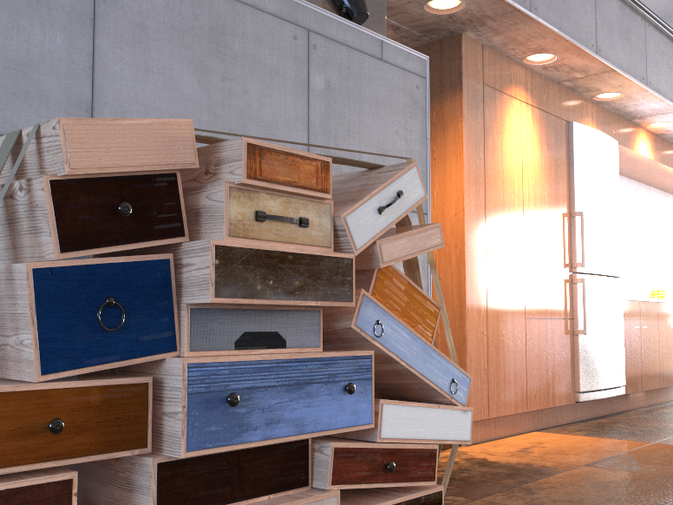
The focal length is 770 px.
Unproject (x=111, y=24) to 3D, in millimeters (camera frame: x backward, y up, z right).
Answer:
(-2554, 751, -744)

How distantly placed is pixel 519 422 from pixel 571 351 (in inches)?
36.1

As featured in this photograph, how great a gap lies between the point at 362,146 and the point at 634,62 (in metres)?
3.61

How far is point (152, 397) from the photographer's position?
1778mm

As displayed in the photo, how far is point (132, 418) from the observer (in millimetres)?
1731

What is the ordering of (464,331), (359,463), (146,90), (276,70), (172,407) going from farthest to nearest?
(464,331) > (276,70) > (146,90) > (359,463) > (172,407)

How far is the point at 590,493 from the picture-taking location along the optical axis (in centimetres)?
353

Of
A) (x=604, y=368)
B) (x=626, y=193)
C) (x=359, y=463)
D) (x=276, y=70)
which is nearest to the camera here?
(x=359, y=463)

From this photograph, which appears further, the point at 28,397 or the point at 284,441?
the point at 284,441

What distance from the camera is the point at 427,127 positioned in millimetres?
3896

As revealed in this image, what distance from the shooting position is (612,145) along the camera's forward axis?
6.82 meters

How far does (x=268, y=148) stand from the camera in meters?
1.96

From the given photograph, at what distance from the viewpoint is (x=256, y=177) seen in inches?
75.8

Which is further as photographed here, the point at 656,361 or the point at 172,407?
the point at 656,361

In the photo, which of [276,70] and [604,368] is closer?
[276,70]

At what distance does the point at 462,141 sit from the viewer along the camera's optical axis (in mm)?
5069

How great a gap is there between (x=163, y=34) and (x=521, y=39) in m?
3.22

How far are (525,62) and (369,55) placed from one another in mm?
2508

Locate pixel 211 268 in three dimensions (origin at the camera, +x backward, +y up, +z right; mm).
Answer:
(-1803, -38, -294)

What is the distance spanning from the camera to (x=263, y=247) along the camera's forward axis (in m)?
1.93

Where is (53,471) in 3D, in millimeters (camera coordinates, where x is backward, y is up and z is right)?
(-1627, -466, -602)

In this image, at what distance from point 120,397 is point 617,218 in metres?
5.96

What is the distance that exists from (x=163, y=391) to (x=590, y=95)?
559 cm
